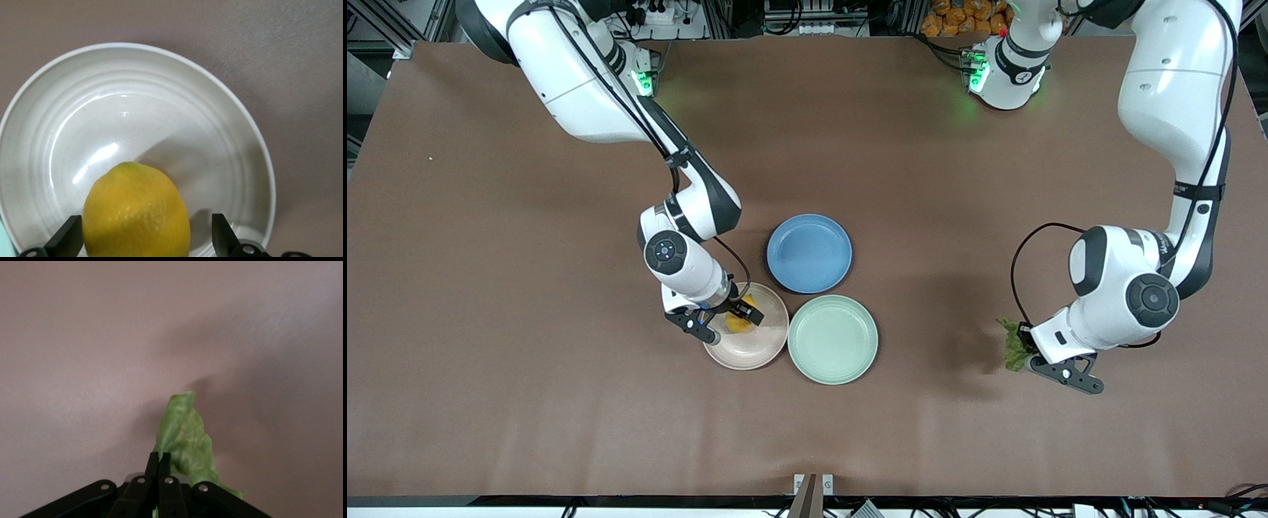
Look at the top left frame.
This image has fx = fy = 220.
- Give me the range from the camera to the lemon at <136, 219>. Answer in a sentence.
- The camera is 10.8cm from the lemon at <136, 219>.
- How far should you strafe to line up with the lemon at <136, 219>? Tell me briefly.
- Roughly 0.2cm left for the lemon at <136, 219>.
